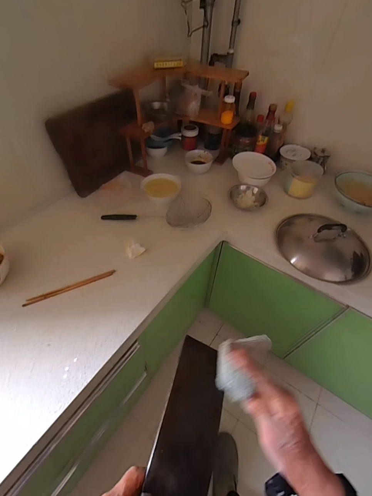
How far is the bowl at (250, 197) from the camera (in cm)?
88.6
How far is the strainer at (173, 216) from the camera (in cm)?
84.3
